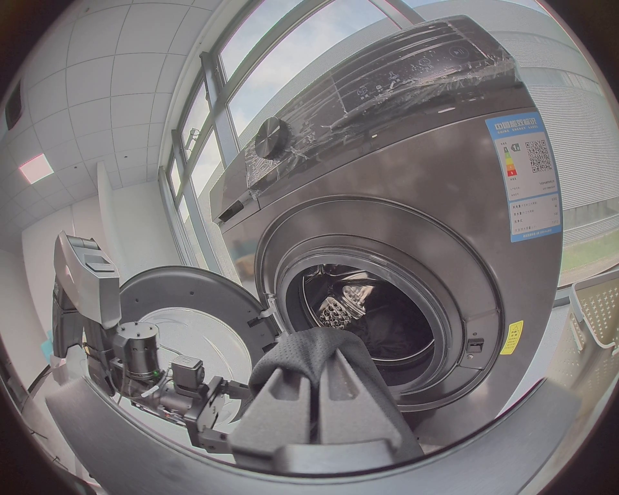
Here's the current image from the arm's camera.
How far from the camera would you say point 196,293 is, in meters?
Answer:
The depth is 0.30 meters.
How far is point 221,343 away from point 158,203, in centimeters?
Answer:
418 centimeters or so.
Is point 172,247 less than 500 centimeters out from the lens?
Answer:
yes
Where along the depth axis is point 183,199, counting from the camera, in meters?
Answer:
That's 2.60 meters.
